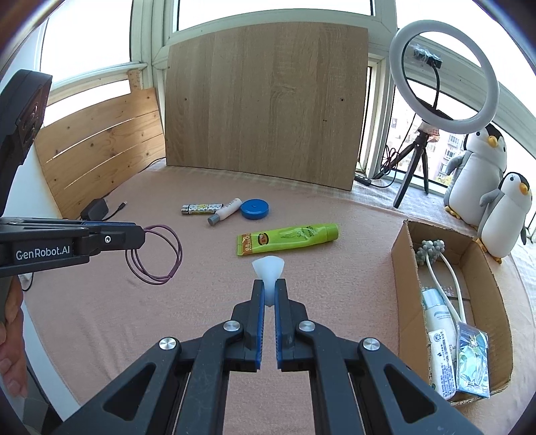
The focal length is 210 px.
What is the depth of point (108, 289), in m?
0.23
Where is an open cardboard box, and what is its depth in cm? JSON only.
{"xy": [402, 264], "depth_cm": 23.6}
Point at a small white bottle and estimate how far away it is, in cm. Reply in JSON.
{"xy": [224, 211], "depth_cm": 35.5}
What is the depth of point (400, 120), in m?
0.42
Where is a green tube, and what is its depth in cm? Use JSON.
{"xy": [288, 238], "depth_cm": 30.7}
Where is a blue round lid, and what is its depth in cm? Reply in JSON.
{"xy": [254, 209], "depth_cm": 36.3}
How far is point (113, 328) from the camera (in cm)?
18.8
